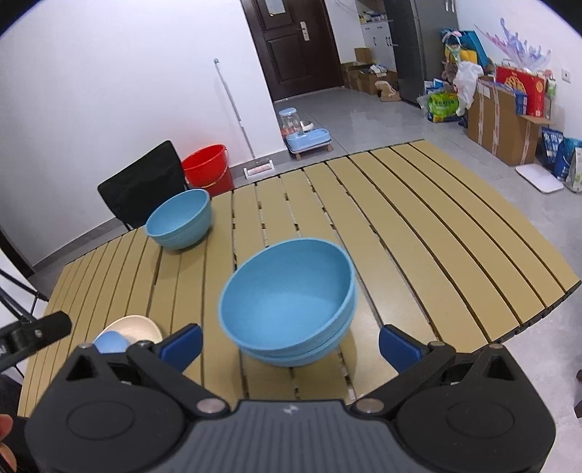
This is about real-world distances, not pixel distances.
Prompt: What's the as-the-crow-flies distance from the point at column 348, row 57 to the point at column 305, row 309? No need to be exact.
Response: Around 410 centimeters.

Prompt: Please give distance of the point at column 223, row 257 from the point at column 188, row 315. No need to be exact.
Response: About 12 centimeters apart.

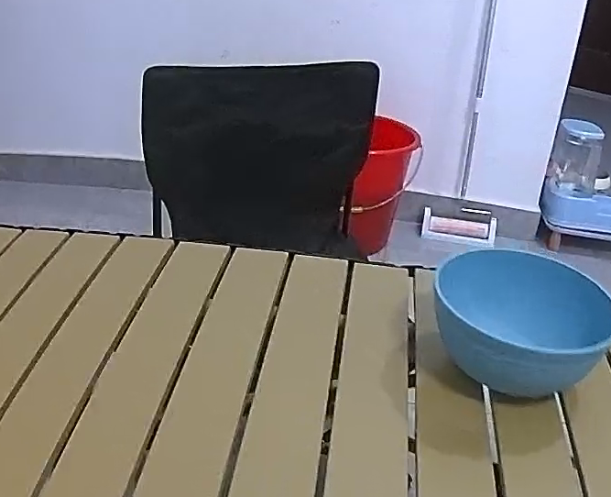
Prompt: What's the as-the-crow-flies distance from the point at column 307, row 171 to the point at column 42, row 279? No need to be exact.
Response: Around 53 centimeters.

Prompt: Please give distance of the point at column 583, row 421 from the point at column 535, row 367. No need to be exact.
Response: About 8 centimeters apart.

